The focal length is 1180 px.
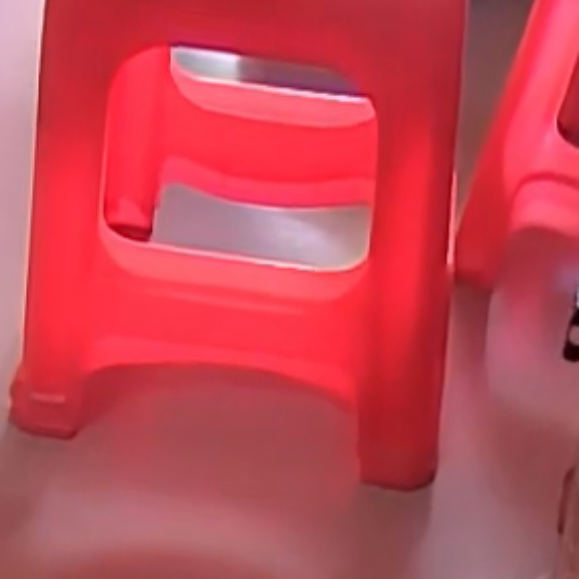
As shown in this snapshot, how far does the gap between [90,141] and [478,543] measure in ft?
1.625

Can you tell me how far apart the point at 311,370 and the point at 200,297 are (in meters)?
0.120

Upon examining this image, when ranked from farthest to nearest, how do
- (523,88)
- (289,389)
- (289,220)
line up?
(289,220), (523,88), (289,389)

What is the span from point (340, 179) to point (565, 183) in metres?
0.232

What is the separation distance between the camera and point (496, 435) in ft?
4.046

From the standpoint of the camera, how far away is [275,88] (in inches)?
47.25

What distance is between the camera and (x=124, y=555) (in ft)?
3.361

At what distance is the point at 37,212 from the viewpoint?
113.3cm

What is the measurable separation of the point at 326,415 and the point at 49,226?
0.319 meters

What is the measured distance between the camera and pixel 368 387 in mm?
1043

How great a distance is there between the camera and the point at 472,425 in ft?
4.075

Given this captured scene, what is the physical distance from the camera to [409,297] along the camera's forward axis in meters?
1.006

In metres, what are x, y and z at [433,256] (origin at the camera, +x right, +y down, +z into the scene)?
(0.132, -0.029, 1.088)

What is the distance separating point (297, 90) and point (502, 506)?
0.453 m

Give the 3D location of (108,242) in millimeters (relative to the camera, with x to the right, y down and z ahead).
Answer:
(-159, -41, 1041)

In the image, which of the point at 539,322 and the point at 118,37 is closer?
the point at 118,37

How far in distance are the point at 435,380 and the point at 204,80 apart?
40.3 cm

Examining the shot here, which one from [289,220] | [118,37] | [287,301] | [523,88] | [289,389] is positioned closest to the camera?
[118,37]

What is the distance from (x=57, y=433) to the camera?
3.687ft

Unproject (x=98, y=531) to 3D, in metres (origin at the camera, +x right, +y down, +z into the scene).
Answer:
(-0.172, 0.218, 1.052)

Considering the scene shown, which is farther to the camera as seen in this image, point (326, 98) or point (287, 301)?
point (326, 98)

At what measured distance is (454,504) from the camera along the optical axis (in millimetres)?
1098

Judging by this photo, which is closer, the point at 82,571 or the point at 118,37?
the point at 118,37
